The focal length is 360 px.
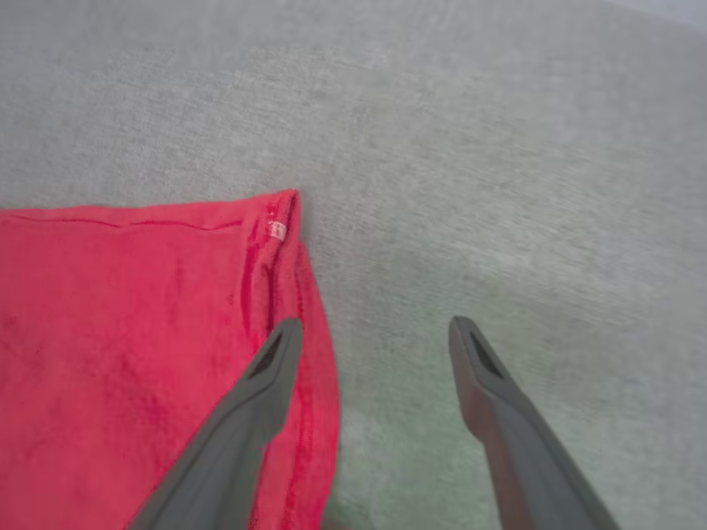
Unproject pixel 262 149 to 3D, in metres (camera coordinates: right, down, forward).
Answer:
(-0.045, -0.058, 0.181)

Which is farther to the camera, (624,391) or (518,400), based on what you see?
(624,391)

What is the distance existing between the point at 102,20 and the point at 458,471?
0.31 m

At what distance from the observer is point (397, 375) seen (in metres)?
0.16

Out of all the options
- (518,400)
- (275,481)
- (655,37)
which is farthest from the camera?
(655,37)

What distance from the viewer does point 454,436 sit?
0.15m

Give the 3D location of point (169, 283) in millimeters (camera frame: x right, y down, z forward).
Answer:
(-81, 8, 162)

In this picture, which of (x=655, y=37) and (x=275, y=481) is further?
(x=655, y=37)

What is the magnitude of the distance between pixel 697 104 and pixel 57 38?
0.37 m

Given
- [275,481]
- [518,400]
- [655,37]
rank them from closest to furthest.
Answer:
[518,400] < [275,481] < [655,37]

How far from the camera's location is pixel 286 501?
0.15 meters

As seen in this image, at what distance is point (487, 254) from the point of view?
6.53 inches

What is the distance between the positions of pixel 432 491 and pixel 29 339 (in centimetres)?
18.3

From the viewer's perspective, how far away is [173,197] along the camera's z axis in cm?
17.7

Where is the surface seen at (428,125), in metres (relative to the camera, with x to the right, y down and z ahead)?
(0.038, -0.071, 0.182)

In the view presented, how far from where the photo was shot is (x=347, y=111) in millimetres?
185

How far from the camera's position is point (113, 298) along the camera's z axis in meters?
0.16

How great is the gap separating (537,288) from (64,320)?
21.0cm

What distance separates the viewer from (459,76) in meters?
0.19

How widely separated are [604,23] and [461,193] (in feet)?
0.48

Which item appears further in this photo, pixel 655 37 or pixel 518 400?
pixel 655 37

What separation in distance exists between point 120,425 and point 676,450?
0.773ft

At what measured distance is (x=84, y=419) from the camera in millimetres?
147
